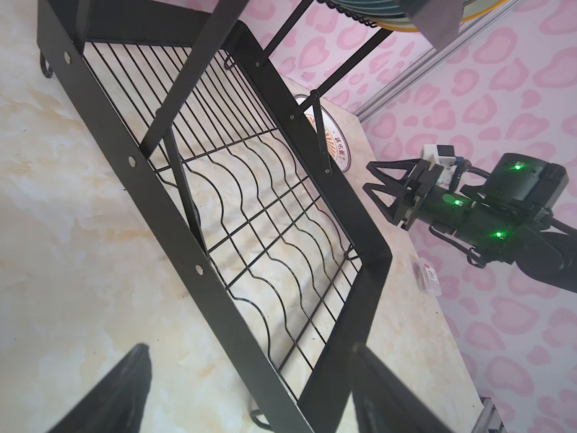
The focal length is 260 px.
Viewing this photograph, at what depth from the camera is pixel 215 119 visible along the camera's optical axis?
33.4 centimetres

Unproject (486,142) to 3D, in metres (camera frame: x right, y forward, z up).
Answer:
(0.444, 0.670, 0.159)

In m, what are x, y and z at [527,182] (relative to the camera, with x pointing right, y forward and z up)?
(0.294, 0.375, 0.040)

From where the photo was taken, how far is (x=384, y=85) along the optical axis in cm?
77.9

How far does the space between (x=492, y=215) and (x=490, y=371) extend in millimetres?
441

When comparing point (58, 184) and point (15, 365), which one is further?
point (58, 184)

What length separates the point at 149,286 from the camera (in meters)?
0.213

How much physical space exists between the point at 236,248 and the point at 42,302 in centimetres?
16.5

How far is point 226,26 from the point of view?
0.378 ft

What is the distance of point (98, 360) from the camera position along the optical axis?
16.9 centimetres

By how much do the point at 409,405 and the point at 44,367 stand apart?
0.212m

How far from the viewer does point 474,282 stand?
0.676 metres

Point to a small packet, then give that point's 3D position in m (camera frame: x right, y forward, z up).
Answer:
(426, 276), at (0.291, 0.614, -0.121)

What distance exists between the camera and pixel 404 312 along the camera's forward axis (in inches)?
20.75

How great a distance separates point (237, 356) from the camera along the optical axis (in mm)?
208

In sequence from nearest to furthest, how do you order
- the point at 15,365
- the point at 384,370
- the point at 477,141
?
the point at 384,370
the point at 15,365
the point at 477,141

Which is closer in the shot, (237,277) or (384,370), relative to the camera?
(384,370)

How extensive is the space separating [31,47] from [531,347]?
0.933m
